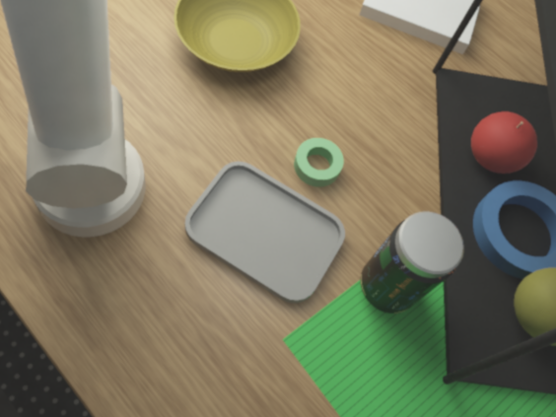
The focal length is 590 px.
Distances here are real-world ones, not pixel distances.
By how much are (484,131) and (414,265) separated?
0.245 metres

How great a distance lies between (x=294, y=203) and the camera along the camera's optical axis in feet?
2.233

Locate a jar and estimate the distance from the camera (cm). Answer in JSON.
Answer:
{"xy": [411, 262], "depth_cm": 52.6}

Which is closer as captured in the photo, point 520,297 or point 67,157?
point 67,157

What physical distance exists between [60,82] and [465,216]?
47.8 cm

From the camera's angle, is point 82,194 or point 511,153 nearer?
point 82,194

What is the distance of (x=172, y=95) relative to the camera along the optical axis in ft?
2.373

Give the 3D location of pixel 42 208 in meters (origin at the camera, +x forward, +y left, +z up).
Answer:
(0.604, 0.243, 0.000)

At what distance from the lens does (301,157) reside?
68.9 centimetres

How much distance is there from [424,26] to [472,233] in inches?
11.88

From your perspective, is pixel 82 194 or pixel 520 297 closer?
pixel 82 194

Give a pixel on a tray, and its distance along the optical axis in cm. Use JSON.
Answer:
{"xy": [265, 231], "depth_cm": 66.1}

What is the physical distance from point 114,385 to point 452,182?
443mm

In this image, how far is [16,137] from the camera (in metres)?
0.670

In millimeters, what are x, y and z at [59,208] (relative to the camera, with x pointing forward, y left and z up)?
(605, 226, 0)

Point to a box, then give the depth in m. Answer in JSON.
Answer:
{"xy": [419, 3], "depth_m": 0.816}

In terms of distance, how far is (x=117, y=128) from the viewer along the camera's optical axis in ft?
1.823

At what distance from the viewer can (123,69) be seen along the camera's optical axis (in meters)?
0.729

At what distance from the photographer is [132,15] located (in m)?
0.767

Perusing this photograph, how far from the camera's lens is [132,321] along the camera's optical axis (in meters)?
0.603
